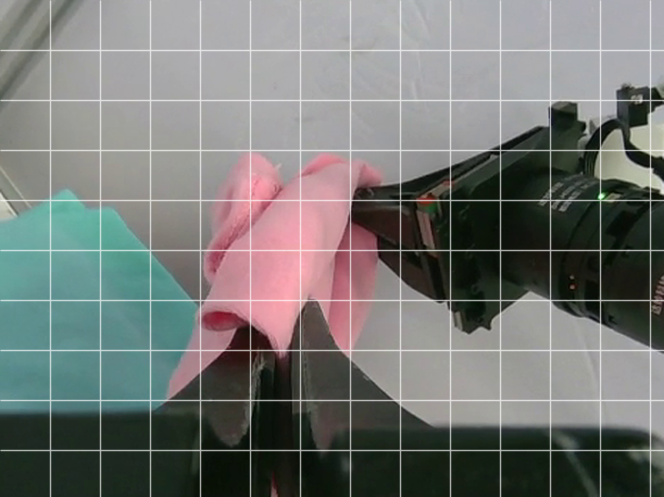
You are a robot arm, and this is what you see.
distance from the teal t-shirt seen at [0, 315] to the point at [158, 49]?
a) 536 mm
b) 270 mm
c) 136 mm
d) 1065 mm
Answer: b
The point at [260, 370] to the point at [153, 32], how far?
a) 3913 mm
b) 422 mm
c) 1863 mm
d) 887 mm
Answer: b
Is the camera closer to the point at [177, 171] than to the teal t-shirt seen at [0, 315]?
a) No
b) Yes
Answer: a
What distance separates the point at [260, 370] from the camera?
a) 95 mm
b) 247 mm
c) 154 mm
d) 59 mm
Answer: a
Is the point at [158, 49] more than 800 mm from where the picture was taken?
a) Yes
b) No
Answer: b
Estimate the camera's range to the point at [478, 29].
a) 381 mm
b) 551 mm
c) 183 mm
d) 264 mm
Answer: a
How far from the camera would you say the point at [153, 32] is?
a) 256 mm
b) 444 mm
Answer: b
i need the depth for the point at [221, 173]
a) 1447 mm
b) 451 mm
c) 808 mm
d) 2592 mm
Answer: b
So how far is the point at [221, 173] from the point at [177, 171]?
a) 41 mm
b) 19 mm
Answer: a
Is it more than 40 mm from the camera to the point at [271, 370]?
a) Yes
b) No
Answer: a
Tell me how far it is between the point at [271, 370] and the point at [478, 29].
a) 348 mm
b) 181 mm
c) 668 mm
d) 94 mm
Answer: a
